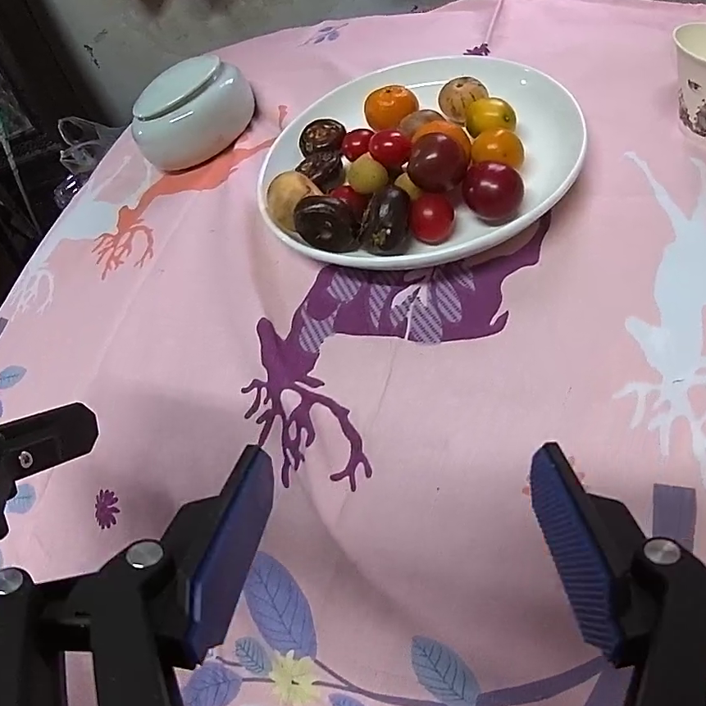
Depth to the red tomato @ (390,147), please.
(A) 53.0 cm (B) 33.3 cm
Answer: B
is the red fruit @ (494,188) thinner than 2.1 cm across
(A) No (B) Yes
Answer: A
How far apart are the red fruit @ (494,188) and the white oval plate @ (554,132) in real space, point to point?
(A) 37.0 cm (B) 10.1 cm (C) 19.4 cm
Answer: B
